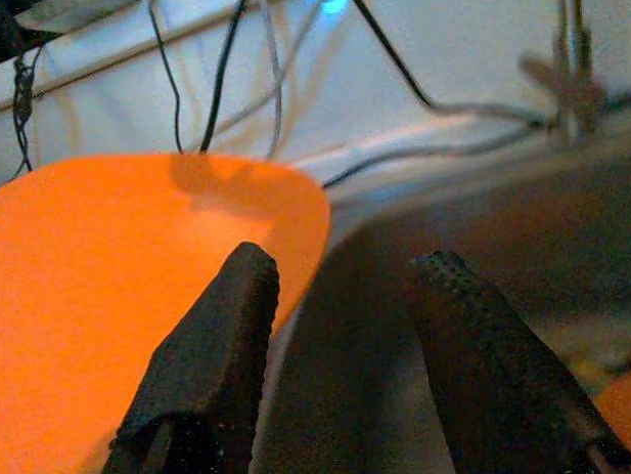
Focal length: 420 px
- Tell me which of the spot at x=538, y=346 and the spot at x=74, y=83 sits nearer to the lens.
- The spot at x=538, y=346.
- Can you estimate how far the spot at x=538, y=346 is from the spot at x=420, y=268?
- 0.033m.
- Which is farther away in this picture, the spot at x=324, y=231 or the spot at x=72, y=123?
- The spot at x=72, y=123.
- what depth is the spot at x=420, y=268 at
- 0.095m.
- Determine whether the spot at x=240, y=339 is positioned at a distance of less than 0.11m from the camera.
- Yep.
